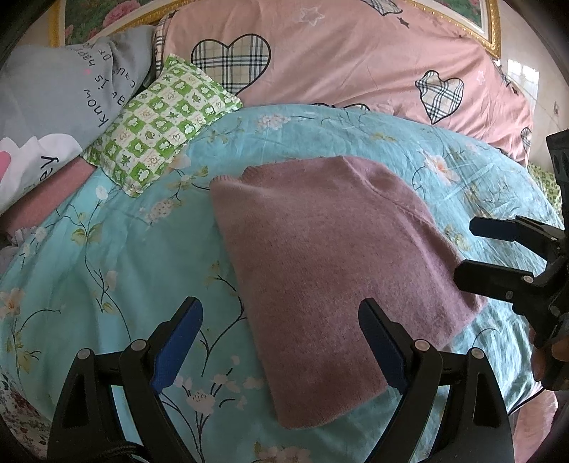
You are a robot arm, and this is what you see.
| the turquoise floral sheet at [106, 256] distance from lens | 22.7 cm |
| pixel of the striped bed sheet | not in view |
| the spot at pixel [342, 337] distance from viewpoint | 13.2 cm |
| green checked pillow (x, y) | [160, 120] |
